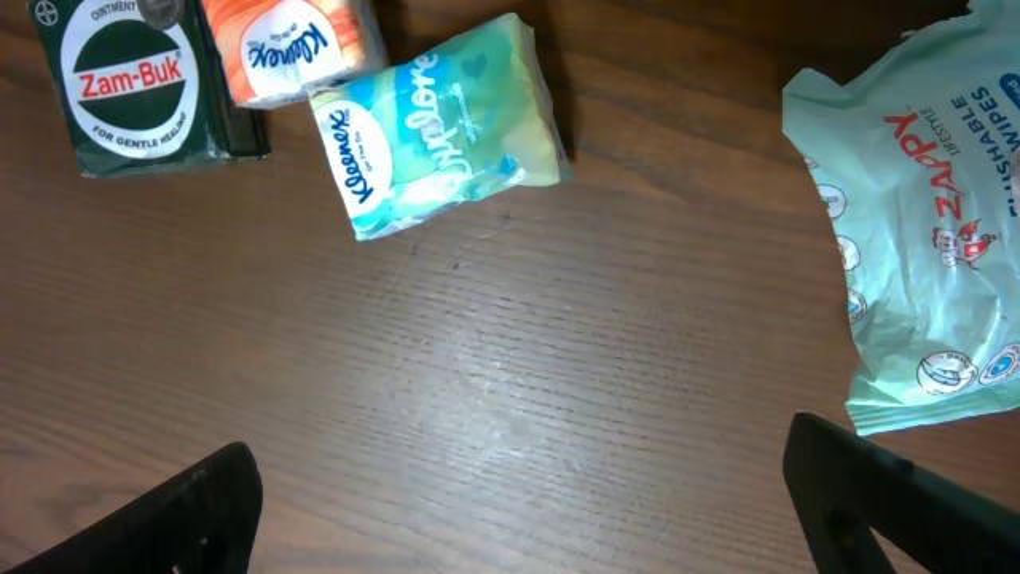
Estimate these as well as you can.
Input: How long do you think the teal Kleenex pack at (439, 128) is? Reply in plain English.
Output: Measured end to end, the teal Kleenex pack at (439, 128) is approximately 2.9 inches.
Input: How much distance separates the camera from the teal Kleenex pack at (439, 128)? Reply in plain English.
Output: Relative to the camera, the teal Kleenex pack at (439, 128) sits at a depth of 6.1 inches.
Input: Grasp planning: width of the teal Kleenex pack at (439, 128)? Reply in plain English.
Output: The teal Kleenex pack at (439, 128) measures 1.7 inches across.
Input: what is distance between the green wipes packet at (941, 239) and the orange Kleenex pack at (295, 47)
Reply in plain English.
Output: The orange Kleenex pack at (295, 47) lies at a distance from the green wipes packet at (941, 239) of about 7.6 inches.
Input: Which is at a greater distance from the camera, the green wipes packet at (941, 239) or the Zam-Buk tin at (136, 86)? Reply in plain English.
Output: Between the green wipes packet at (941, 239) and the Zam-Buk tin at (136, 86), the object deeper in the scene is the Zam-Buk tin.
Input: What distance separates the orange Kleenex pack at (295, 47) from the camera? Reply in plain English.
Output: The orange Kleenex pack at (295, 47) sits 6.3 inches from the camera.
